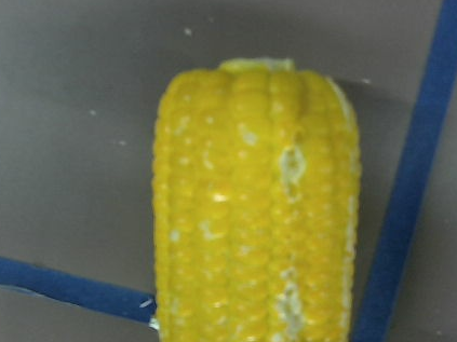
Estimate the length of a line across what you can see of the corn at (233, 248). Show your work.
True size ≈ 4.5 cm
Edges: (156, 248), (353, 248)
Apparent size = 353 − 156 = 197 px
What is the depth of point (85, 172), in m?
0.161
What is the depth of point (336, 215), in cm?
10.8
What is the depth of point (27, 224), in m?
0.163
